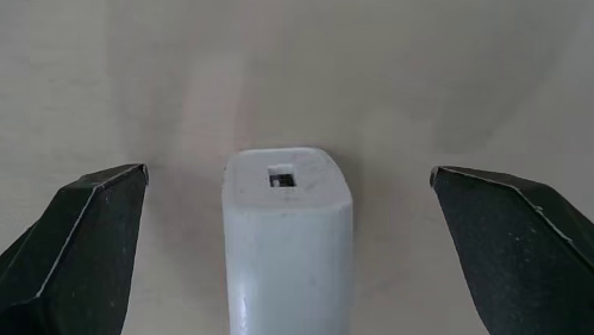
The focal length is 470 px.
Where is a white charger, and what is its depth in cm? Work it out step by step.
Pixel: (286, 197)
Opposite edges: (227, 277), (351, 277)
Span in the image = 351 - 227 = 124 px
True span ≈ 2.5 cm
Depth = focal length · true span / span in the image = 470 · 2.5 / 124 = 9.5 cm
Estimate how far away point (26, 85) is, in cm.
10.5
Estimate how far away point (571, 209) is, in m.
0.072
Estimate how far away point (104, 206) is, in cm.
7.8
